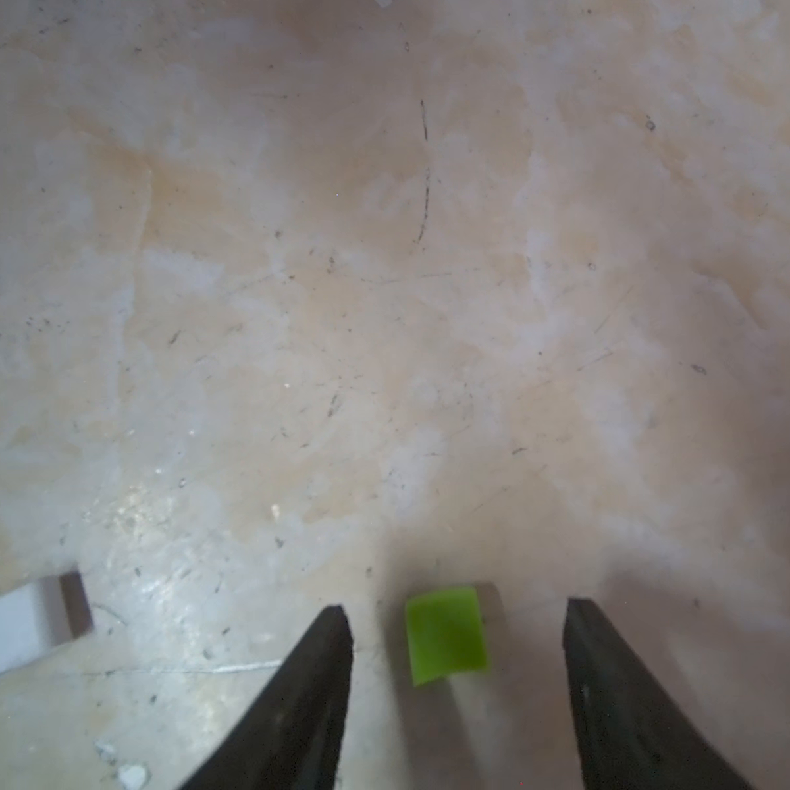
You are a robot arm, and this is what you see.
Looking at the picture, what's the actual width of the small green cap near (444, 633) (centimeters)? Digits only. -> 1.9
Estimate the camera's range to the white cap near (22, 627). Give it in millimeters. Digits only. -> 105
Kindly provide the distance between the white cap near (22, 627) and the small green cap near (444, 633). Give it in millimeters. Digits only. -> 100
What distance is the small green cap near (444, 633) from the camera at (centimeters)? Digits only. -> 10.6
